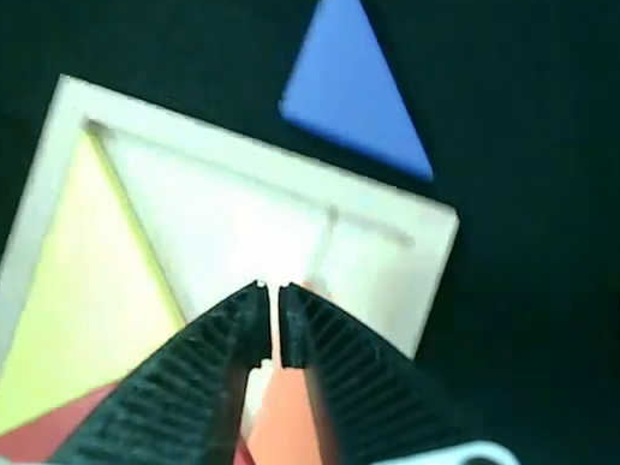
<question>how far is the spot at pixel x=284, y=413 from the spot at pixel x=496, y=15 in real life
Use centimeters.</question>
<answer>13.3 cm</answer>
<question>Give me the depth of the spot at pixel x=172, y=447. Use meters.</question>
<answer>0.084 m</answer>
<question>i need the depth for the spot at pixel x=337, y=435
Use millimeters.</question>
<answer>88 mm</answer>
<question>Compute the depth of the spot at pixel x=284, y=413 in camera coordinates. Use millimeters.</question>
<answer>157 mm</answer>
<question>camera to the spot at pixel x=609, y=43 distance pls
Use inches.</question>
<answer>6.3 in</answer>
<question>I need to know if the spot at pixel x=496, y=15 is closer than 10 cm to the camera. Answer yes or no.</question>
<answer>no</answer>
